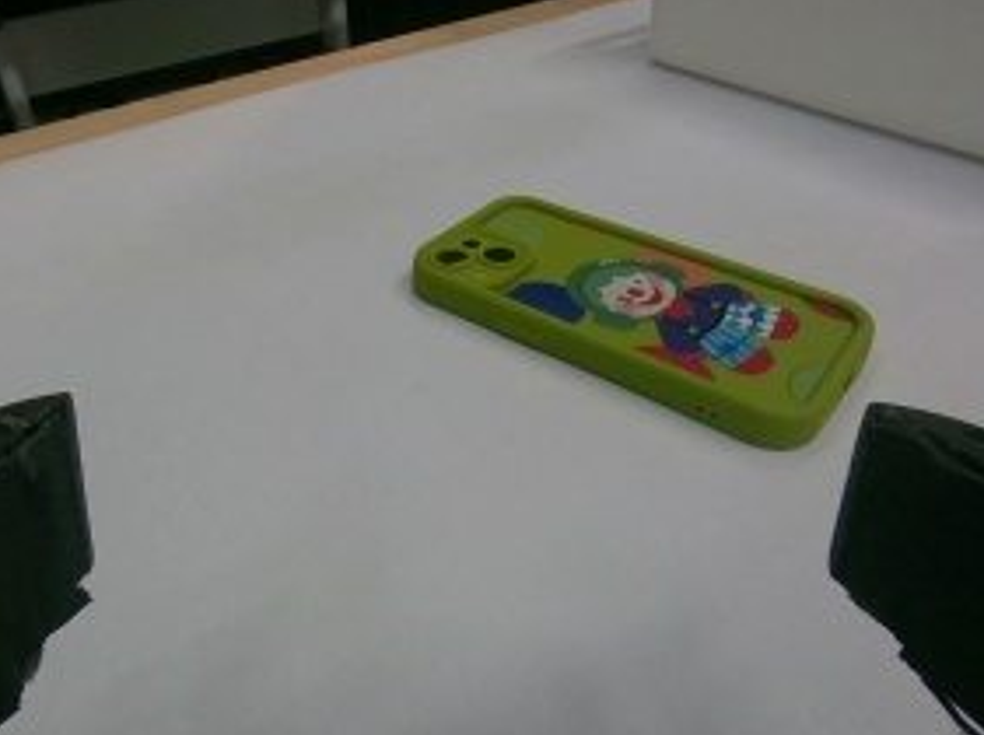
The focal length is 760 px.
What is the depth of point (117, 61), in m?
1.65
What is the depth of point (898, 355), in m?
0.26
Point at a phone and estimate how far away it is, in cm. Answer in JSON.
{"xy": [730, 341], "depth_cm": 24.9}
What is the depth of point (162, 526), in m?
0.21
